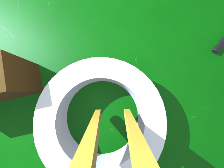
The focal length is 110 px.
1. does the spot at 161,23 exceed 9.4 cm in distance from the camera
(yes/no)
Yes
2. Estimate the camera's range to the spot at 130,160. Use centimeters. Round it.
Roughly 9 cm
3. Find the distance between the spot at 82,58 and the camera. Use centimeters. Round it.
Roughly 12 cm
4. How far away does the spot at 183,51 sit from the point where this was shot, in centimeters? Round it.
Roughly 12 cm
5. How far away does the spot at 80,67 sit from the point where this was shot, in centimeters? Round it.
Roughly 10 cm
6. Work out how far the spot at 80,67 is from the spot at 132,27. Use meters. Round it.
Roughly 0.08 m
